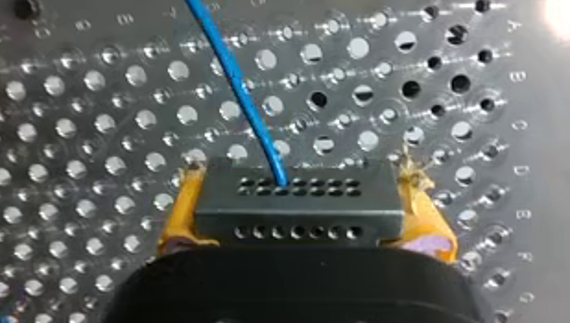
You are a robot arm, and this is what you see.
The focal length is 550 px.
Distance of the spot at pixel (447,209) relative to the spot at pixel (321,32)?
1) 4 inches
2) 2 inches
3) 1 inch
4) 8 inches
Answer: 1
Distance of the spot at pixel (168,194) relative to the spot at pixel (82,133)?
1) 2 inches
2) 8 inches
3) 4 inches
4) 15 inches
Answer: 1
Distance of the spot at pixel (277,222) relative to the spot at pixel (506,161)?
1) 2 inches
2) 3 inches
3) 7 inches
4) 1 inch
Answer: 3
What is the distance between the camera and the spot at pixel (82,133)?
1) 8 inches
2) 4 inches
3) 5 inches
4) 11 inches
Answer: 4
